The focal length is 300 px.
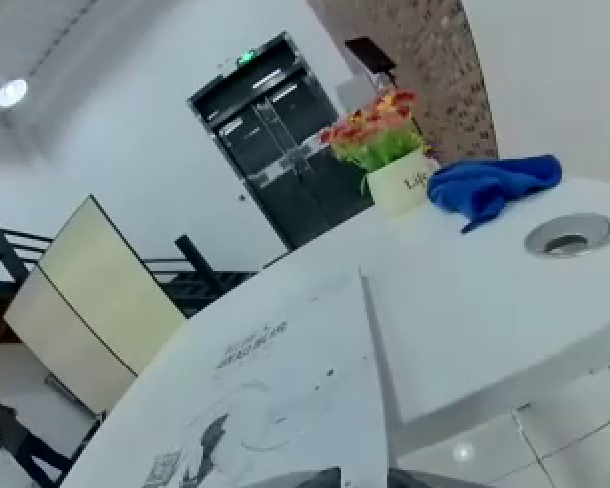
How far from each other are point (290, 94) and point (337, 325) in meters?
5.51

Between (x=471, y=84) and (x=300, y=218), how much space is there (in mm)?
4091

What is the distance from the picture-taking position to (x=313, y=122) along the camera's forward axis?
5158 mm

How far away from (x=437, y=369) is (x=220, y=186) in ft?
18.50

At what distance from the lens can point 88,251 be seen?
2328mm

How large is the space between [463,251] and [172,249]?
603.3cm

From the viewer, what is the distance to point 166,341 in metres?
2.48

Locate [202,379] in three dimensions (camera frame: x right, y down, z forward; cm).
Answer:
(-10.8, 13.0, 27.8)

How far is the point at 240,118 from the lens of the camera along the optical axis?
5222 mm

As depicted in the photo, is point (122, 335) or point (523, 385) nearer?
point (523, 385)

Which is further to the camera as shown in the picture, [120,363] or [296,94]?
[296,94]

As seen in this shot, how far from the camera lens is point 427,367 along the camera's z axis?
13.9 cm

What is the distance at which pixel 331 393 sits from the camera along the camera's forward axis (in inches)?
5.58

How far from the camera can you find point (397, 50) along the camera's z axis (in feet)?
8.10

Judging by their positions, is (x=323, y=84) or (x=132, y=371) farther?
(x=323, y=84)

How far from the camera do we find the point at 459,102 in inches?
75.62

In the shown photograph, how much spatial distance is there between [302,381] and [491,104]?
1379mm

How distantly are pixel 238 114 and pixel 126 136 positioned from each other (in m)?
2.04

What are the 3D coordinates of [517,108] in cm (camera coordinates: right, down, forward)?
(72.4, -53.5, 92.0)

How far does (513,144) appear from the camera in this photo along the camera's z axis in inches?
39.83

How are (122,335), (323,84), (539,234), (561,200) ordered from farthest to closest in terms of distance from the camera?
(323,84)
(122,335)
(561,200)
(539,234)

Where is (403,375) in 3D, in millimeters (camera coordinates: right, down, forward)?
(53, 70, 144)

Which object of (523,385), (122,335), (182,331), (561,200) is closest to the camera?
(523,385)
